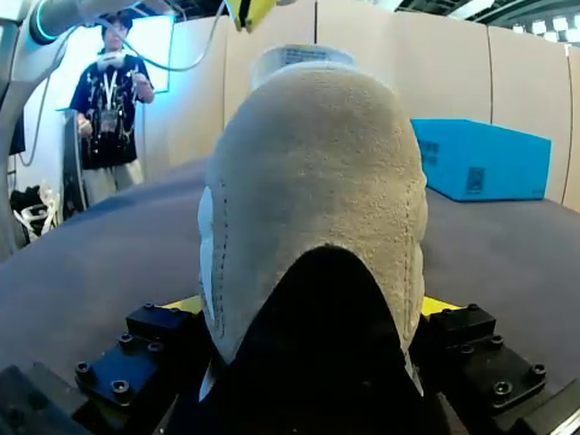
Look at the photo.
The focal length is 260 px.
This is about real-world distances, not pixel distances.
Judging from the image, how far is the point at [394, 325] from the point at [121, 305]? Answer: approx. 17.6 cm
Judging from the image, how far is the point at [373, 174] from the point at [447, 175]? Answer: approx. 40.8 cm
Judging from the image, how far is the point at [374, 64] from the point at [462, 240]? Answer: approx. 176.9 cm
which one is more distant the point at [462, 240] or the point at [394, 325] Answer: the point at [462, 240]
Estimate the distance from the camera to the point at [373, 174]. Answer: approx. 6.9 cm
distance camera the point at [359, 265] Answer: approx. 6.4 cm
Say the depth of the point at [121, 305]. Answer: approx. 14.6 cm
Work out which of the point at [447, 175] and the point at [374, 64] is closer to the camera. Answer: the point at [447, 175]
